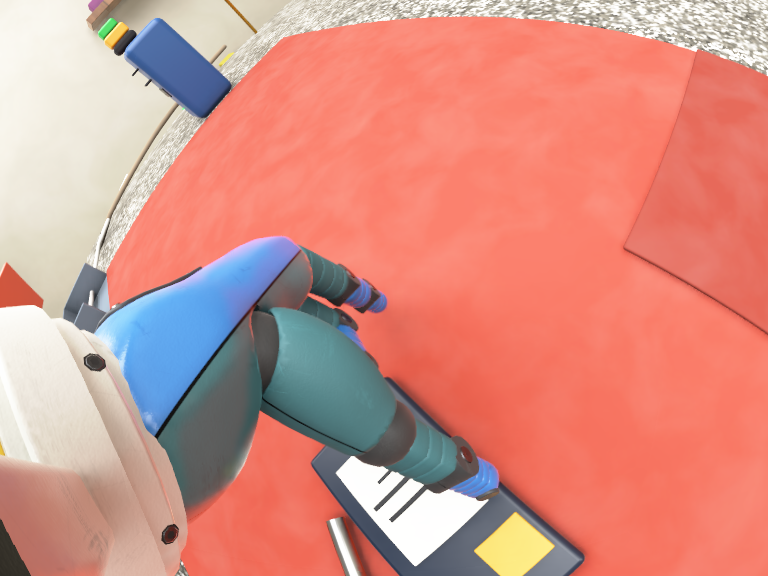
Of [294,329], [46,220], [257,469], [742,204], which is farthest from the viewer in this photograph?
[46,220]

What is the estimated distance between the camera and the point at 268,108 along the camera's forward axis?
0.481 metres

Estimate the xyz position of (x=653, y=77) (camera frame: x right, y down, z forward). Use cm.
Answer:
(21.4, -16.8, 19.6)

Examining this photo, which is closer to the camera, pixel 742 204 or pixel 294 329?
pixel 294 329

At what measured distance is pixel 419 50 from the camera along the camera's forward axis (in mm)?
352

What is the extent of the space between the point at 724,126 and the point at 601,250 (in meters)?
0.147

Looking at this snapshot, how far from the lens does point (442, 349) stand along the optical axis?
0.679 feet

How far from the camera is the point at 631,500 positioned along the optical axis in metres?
0.124

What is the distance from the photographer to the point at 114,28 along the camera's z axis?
45.3 centimetres

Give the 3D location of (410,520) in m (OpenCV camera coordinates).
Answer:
(0.014, 0.124, 0.165)

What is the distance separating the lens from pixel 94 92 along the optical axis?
1194mm

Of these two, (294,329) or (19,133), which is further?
(19,133)

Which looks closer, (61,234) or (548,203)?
(548,203)

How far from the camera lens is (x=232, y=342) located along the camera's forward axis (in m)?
0.069

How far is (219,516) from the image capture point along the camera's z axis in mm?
236

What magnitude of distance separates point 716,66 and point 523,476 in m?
0.342

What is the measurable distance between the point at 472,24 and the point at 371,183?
245 millimetres

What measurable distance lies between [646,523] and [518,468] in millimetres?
76

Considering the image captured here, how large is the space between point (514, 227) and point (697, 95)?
0.191m

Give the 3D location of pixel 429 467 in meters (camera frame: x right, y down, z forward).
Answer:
(0.015, 0.057, 0.105)

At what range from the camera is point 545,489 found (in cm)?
14.8

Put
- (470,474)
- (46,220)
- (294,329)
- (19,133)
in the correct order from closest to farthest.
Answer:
1. (294,329)
2. (470,474)
3. (19,133)
4. (46,220)

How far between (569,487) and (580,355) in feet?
0.224
